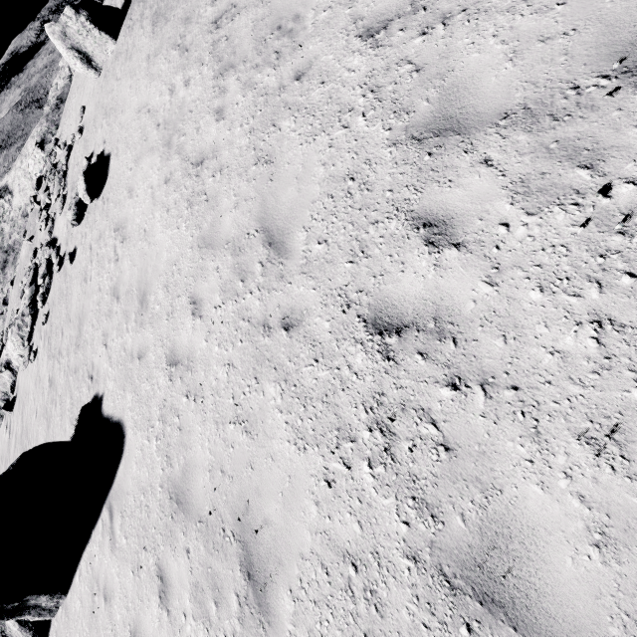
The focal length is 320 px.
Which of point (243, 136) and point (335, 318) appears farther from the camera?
point (243, 136)

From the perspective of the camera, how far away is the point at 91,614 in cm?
581

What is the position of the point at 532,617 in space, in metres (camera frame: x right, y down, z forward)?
(1.46, 2.03, 2.16)

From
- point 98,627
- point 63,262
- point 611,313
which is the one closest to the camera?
point 611,313

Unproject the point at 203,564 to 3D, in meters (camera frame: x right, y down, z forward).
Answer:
(-1.50, 3.21, 4.15)

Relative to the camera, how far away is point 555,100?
2.84 meters

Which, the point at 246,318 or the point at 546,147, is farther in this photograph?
the point at 246,318

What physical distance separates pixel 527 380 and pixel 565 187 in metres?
1.63

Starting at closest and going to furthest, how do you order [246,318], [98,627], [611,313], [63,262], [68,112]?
[611,313], [246,318], [98,627], [63,262], [68,112]

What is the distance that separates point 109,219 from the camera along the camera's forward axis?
9836mm

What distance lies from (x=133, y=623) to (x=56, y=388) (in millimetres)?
8032

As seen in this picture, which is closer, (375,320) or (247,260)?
(375,320)

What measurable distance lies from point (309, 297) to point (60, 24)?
20152mm

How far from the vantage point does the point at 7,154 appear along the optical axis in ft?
257

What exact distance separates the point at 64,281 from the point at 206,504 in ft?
39.6

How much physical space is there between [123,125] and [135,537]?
1237cm

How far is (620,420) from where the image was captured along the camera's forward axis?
2.14 metres

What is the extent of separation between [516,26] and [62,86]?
37.9 metres

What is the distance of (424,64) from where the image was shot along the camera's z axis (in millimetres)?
3748

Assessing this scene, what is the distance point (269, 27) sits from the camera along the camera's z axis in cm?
620

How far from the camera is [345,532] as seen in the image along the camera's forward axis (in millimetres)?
3055

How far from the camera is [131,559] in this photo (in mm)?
5223

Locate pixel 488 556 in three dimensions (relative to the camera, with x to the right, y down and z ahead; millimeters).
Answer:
(1249, 1754, 2344)
